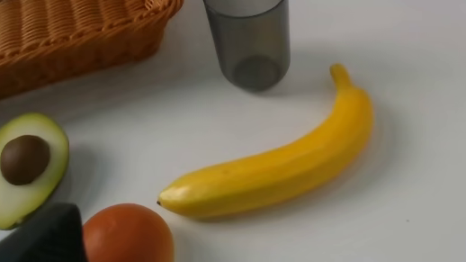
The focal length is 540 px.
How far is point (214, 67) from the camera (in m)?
0.513
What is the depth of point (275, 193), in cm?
39.4
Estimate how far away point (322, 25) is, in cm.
54.2
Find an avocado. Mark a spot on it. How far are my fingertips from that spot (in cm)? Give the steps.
Where the fingertips would meet: at (297, 218), depth: about 12.0 cm
Avocado: at (23, 166), depth: about 40.2 cm
Ahead = object depth - fingertip depth = 40.2 - 12.0 = 28.2 cm
Right of the fingertips: about -19.0 cm
Down from the fingertips: about 3.3 cm
Distance = sqrt(ahead^2 + right^2 + down^2) = sqrt(28.2^2 + (-19.0)^2 + 3.3^2) = 34.2 cm
